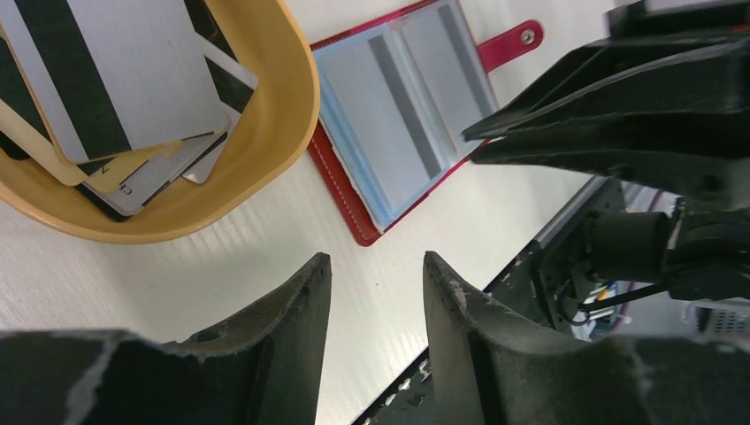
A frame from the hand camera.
> How long is a straight line from the fingertips to the thin credit card at x=110, y=59?
0.12 metres
> find the forward offset of the tan tray at x=271, y=135 from the fingertips along the approach axis
0.05 metres
> Does the tan tray at x=271, y=135 lie on the left-hand or right-hand side of the gripper?
left
